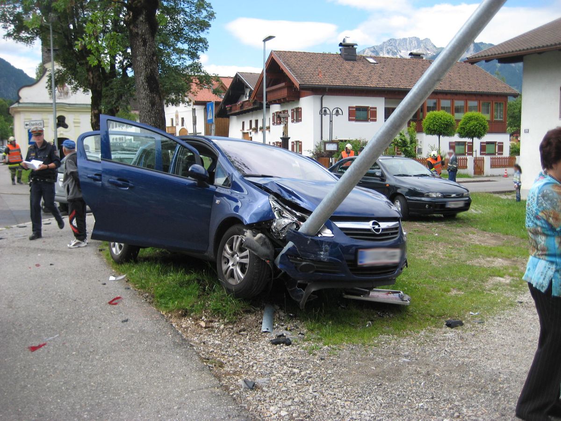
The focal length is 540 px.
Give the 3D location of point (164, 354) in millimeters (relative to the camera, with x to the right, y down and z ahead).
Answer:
(-934, 1164, 4348)

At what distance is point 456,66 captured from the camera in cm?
5200

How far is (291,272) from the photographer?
483 cm

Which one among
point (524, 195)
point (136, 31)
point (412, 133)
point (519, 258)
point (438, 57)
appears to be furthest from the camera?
point (412, 133)

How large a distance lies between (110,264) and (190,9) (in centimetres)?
2916

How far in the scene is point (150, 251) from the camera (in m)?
7.94

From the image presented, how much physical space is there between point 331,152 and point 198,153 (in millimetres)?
30486

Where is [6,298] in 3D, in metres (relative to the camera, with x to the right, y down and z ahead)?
(-2.99, 0.96, 5.87)

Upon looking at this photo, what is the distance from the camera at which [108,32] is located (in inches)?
512

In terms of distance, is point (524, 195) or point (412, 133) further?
point (412, 133)

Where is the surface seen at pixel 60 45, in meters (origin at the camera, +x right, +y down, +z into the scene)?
(-12.96, -9.71, 31.73)

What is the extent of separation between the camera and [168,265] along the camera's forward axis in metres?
6.98

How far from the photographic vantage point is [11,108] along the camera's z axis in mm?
53062

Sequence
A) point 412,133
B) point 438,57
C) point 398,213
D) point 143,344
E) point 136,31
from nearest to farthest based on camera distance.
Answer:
point 438,57, point 143,344, point 398,213, point 136,31, point 412,133

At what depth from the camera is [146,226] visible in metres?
6.21

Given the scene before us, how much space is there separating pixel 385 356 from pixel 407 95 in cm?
210

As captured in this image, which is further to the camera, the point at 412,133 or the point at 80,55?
the point at 412,133

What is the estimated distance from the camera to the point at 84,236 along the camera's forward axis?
9086mm

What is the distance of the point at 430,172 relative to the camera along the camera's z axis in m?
13.6

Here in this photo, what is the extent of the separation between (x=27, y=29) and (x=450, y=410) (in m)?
33.1

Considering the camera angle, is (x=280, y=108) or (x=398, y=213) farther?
(x=280, y=108)

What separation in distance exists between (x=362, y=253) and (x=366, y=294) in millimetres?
829

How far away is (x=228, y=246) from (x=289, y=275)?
0.81m
